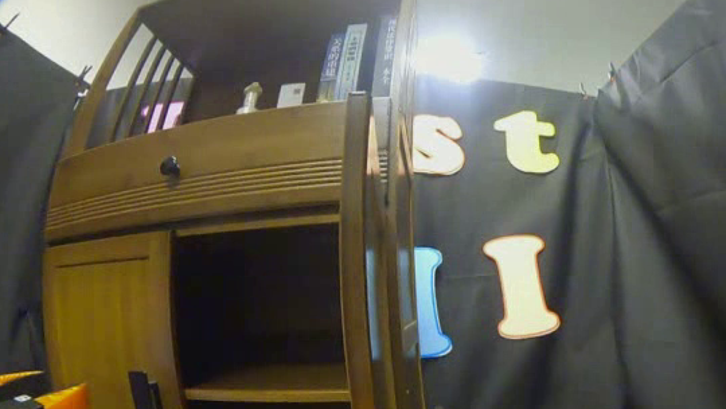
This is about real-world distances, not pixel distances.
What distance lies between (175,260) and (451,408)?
840 mm

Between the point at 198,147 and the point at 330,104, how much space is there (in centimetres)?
19.0

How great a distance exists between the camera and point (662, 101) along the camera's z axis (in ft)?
2.804

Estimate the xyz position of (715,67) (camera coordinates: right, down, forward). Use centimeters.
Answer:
(64.9, -37.1, 62.8)

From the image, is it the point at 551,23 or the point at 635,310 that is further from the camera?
the point at 551,23

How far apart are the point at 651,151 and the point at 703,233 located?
1.124 ft

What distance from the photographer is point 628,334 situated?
34.22 inches

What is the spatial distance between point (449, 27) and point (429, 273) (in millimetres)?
1008

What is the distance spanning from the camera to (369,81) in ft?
2.363

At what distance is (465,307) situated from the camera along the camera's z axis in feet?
3.553

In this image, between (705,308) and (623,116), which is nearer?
(705,308)

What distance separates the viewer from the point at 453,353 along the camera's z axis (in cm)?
104.4

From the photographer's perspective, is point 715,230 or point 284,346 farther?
point 284,346

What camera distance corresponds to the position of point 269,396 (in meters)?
0.442

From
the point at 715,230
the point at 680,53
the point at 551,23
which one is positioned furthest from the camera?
the point at 551,23

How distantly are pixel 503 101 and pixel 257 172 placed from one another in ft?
3.584

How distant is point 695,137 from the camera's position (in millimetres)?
697

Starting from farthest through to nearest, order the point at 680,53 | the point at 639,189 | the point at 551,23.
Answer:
1. the point at 551,23
2. the point at 639,189
3. the point at 680,53

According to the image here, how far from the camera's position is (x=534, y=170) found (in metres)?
1.249

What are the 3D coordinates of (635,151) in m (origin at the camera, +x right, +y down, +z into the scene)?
(0.699, -0.195, 0.988)

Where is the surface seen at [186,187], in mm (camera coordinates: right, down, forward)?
(-239, -37, 544)

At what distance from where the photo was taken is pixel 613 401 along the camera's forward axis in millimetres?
870

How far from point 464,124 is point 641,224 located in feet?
2.131
